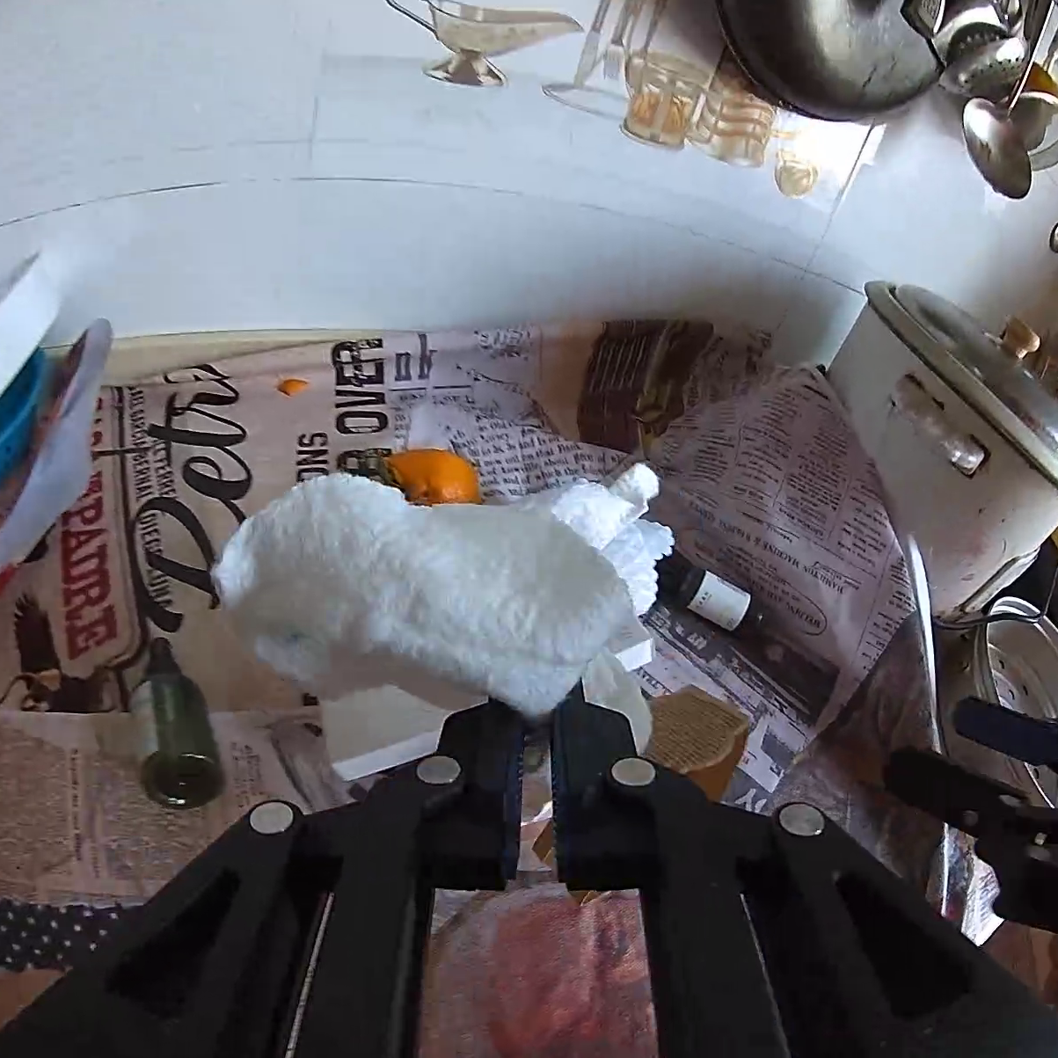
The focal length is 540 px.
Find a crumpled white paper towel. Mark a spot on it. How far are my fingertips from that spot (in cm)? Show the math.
Where the fingertips would meet: pixel (537, 671), depth ~ 13.1 cm
Crumpled white paper towel: pixel (433, 588), depth ~ 9.6 cm
Forward = object depth - fingertip depth = 9.6 - 13.1 = -3.5 cm
Right of the fingertips ~ -1.9 cm
Down from the fingertips ~ -2.4 cm
Distance = sqrt(forward**2 + right**2 + down**2) = sqrt((-3.5)**2 + (-1.9)**2 + (-2.4)**2) = 4.6 cm
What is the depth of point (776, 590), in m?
0.334
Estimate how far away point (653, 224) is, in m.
0.379
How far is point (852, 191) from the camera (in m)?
0.365
